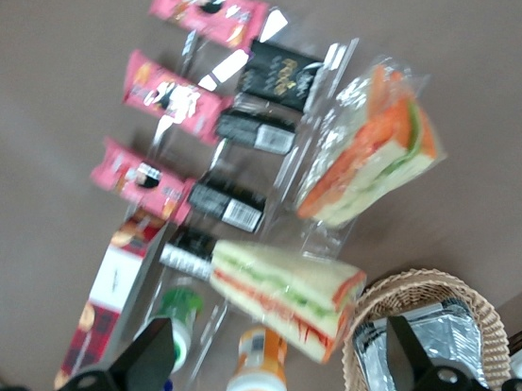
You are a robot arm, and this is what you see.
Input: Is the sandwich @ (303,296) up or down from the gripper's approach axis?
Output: Down
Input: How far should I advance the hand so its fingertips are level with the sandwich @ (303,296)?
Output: 12.6 centimeters
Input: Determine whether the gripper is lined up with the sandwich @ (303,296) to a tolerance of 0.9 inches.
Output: No
